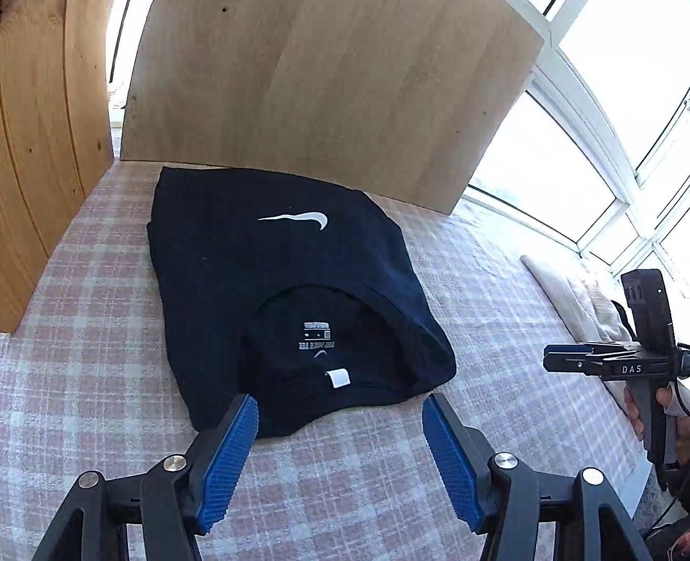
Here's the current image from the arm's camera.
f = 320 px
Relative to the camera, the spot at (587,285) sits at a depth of 56 cm.
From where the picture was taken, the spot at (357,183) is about 49 cm away.
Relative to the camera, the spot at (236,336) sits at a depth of 20 cm.
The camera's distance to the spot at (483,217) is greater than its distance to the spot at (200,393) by 50 cm.
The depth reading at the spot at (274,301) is 23 cm.
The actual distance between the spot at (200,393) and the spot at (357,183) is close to 40 cm.
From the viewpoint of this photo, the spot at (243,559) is 12 cm away.
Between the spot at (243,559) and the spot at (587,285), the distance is 75 cm.
